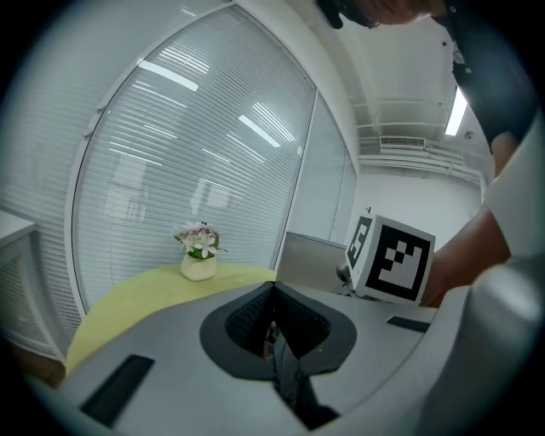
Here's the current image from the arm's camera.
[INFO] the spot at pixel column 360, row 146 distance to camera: 2.35 m
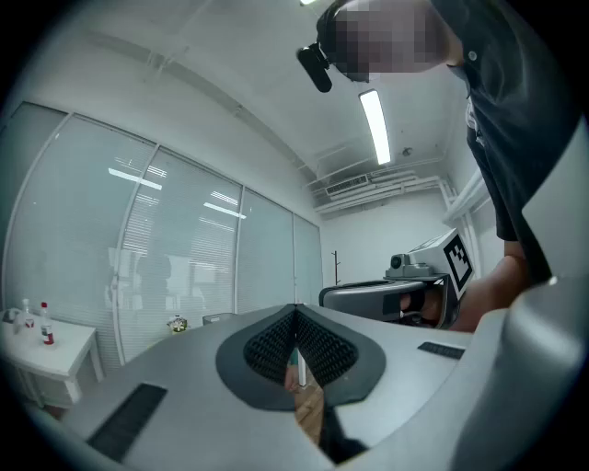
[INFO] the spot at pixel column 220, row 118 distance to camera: 1.48 m
